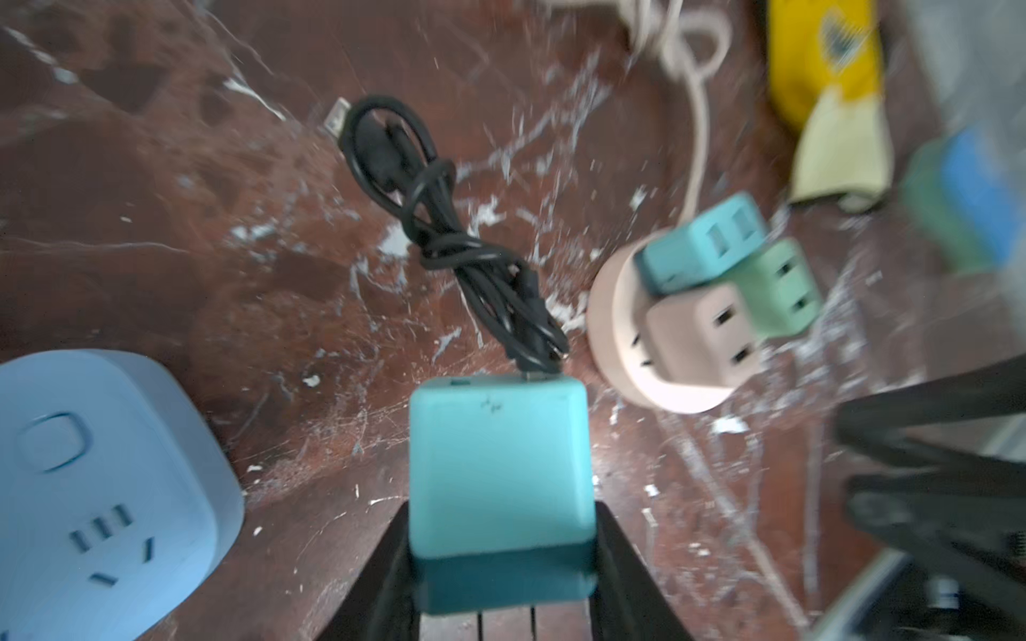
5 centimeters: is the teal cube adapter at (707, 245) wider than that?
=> No.
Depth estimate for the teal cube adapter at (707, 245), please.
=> 16.1 centimeters.
